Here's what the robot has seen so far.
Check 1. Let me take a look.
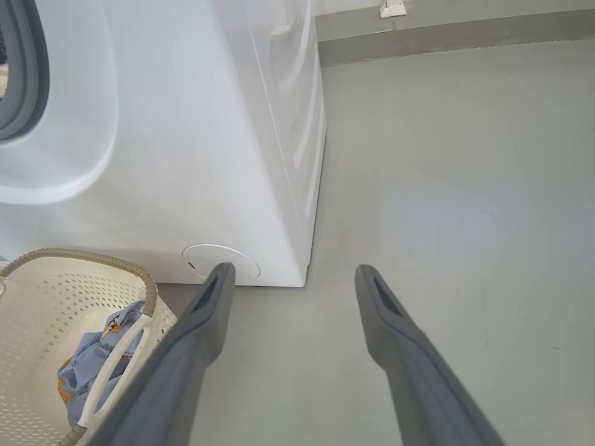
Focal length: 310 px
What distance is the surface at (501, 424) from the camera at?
Estimated at 0.314 m.
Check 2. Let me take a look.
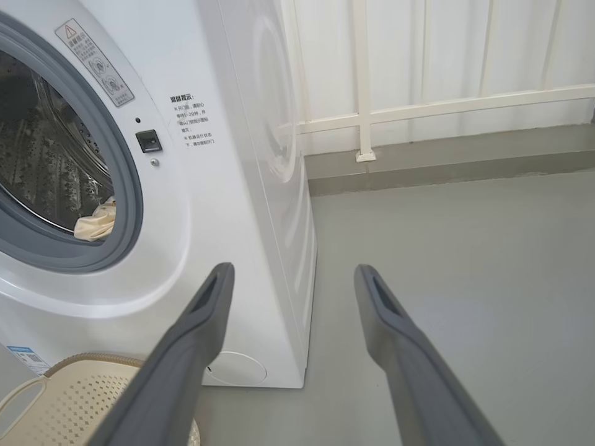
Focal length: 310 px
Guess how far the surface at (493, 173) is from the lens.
Looks like 0.977 m.
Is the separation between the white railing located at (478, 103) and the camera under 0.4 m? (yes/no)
no
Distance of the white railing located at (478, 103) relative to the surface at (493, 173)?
It's about 0.224 m.
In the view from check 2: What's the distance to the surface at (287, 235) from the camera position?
It's 0.462 m away.
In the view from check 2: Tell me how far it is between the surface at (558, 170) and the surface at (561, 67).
approx 0.310 m
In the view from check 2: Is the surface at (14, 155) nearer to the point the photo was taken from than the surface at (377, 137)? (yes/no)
yes
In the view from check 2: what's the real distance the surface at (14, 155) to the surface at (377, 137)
Just about 1.014 m.
